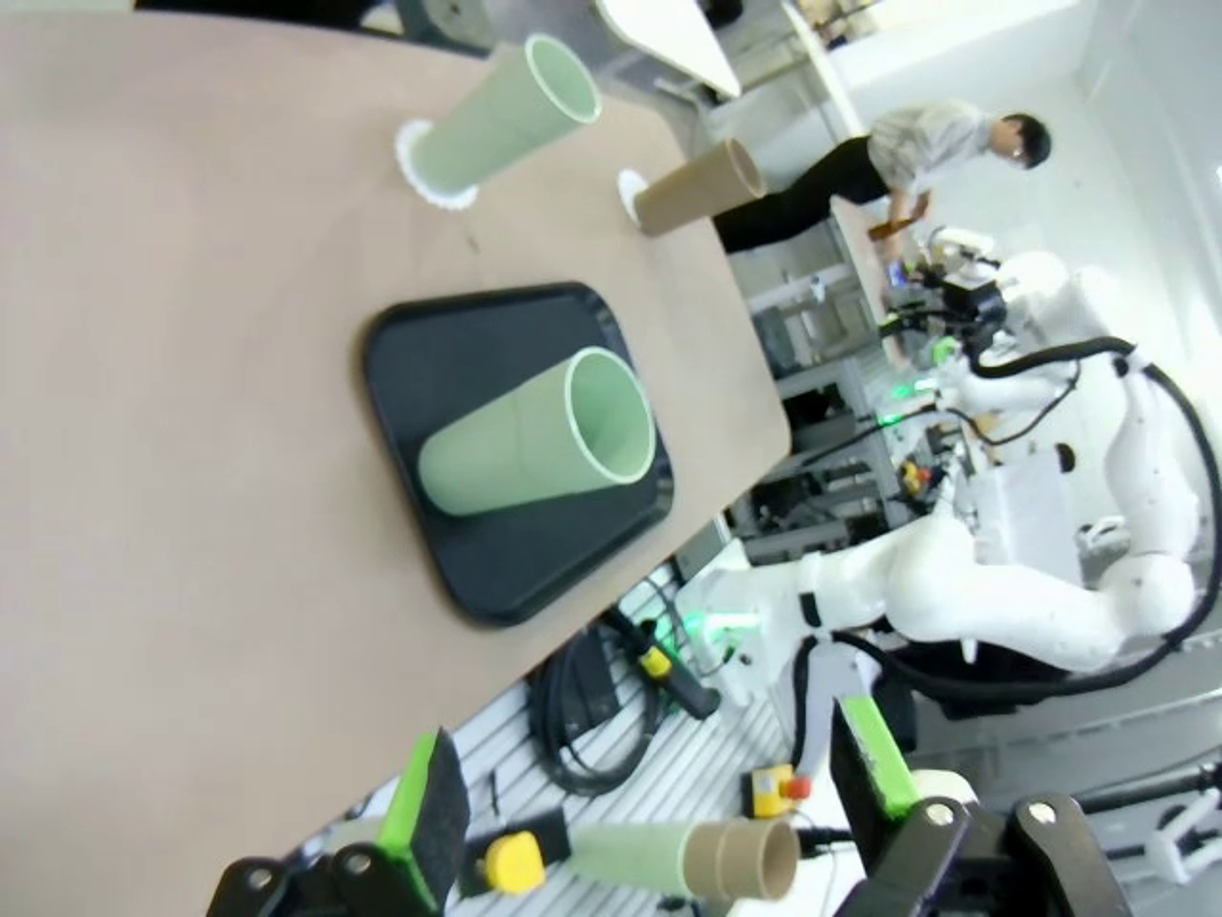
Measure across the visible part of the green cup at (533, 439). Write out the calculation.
True size ≈ 7.2 cm
Endpoints: (507, 393), (564, 493)
Size in pixels = √((564 − 507)² + (493 − 393)²) = 115 px
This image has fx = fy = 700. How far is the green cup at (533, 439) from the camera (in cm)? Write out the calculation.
Distance from the camera = focal length × true size ÷ size in pixels = 700 × 7.2 ÷ 115 = 43.8 cm
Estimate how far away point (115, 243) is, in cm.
33.9
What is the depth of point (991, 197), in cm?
355.2
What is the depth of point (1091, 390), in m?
3.228
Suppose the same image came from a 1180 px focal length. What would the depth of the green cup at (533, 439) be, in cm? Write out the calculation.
Distance from the camera = focal length × true size ÷ size in pixels = 1180 × 7.2 ÷ 115 = 73.9 cm
